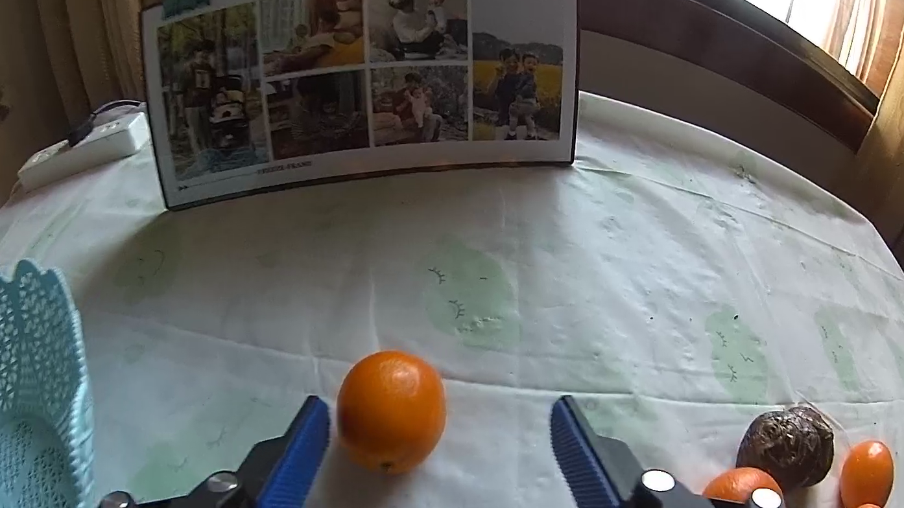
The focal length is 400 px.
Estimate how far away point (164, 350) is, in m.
0.153
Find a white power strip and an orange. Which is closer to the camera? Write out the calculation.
White power strip: pixel (111, 141), depth ≈ 26.8 cm
Orange: pixel (392, 396), depth ≈ 11.4 cm
Compare the depths: 11.4 < 26.8
Closer: orange
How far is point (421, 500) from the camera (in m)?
0.123
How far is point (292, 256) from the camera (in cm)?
19.6
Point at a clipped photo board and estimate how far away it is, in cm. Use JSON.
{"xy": [334, 74], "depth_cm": 20.3}
